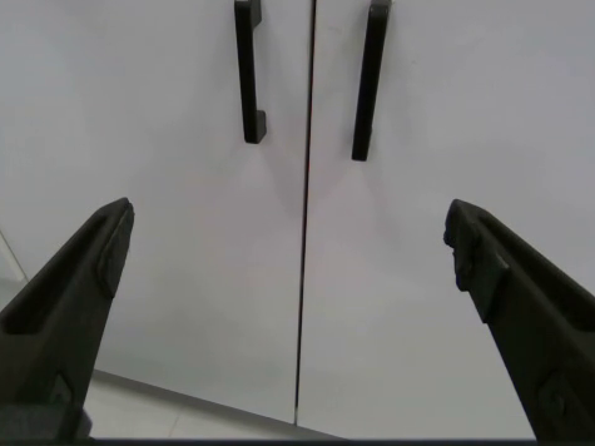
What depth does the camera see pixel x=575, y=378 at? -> That's 77 millimetres.
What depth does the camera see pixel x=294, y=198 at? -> That's 356 millimetres.
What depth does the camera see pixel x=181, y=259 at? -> That's 444 millimetres.
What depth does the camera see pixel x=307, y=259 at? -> That's 402 millimetres.
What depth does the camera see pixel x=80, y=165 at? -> That's 388 millimetres.
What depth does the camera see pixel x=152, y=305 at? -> That's 516 millimetres.
